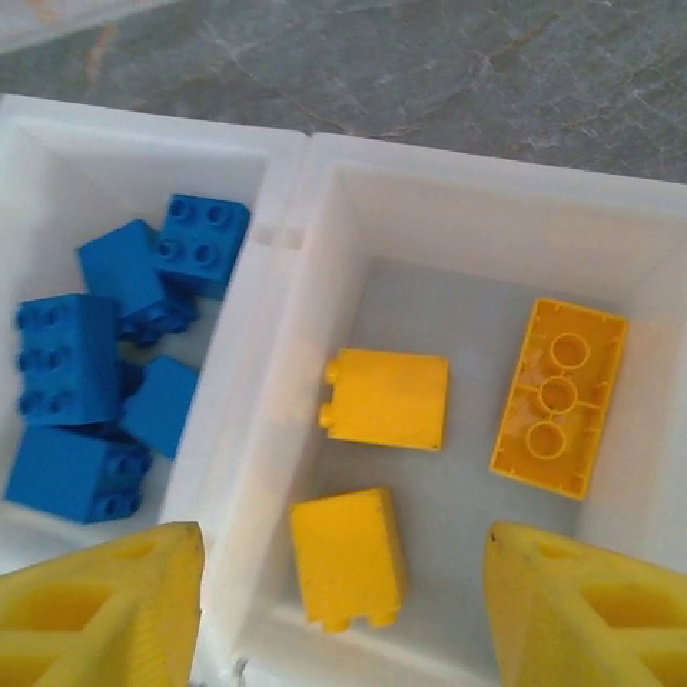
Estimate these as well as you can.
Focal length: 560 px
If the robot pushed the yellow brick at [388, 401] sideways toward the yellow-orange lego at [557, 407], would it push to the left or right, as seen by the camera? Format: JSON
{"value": "right"}
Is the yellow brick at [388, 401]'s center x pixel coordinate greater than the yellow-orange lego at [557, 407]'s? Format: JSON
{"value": "no"}
